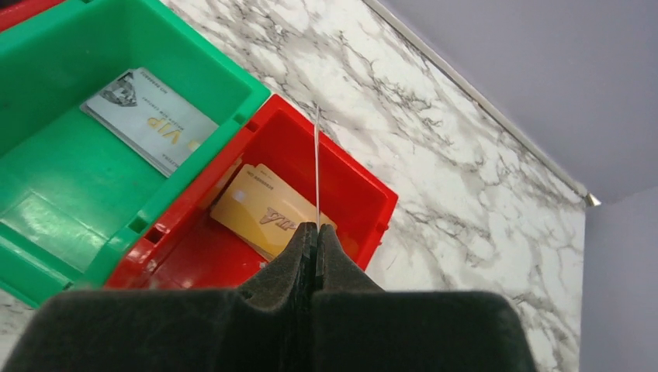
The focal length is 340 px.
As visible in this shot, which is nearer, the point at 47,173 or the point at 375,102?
the point at 47,173

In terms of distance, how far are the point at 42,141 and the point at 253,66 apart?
183mm

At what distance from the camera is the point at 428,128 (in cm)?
41.8

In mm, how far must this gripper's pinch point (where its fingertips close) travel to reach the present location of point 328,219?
150

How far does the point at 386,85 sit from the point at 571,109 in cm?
27.6

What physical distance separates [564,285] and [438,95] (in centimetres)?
29.9

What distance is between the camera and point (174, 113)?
0.27 meters

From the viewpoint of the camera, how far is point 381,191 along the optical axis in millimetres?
249

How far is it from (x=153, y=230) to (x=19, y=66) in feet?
0.39

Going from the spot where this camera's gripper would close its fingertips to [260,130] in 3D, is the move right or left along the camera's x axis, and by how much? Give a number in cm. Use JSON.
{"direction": "left", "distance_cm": 4.1}

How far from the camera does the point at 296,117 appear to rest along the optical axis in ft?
0.78

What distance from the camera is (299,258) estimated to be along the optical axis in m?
0.10

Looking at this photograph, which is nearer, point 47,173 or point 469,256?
point 47,173

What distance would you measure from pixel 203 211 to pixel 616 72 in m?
0.50

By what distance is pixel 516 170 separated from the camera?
0.47m

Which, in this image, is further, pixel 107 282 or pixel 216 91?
pixel 216 91

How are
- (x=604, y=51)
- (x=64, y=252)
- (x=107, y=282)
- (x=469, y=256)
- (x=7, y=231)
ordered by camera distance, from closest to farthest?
(x=107, y=282) < (x=7, y=231) < (x=64, y=252) < (x=469, y=256) < (x=604, y=51)

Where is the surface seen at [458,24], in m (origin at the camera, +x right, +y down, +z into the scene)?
(0.172, -0.222, 0.453)

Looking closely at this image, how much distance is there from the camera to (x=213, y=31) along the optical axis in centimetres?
32.6

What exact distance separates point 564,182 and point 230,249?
523mm

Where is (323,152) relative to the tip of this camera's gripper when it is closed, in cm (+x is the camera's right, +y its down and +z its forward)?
(0.0, -4.5, 9.5)

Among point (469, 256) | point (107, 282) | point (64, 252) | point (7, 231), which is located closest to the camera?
point (107, 282)

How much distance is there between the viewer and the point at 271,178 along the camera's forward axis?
27.9 centimetres

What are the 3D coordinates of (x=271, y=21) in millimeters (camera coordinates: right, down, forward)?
(-65, -181, 363)

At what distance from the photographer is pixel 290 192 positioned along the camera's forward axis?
0.28 meters

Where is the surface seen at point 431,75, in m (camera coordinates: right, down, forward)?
(0.138, -0.154, 0.460)

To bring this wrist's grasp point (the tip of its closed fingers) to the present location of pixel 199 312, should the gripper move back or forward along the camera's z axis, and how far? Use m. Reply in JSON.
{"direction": "back", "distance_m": 0.117}
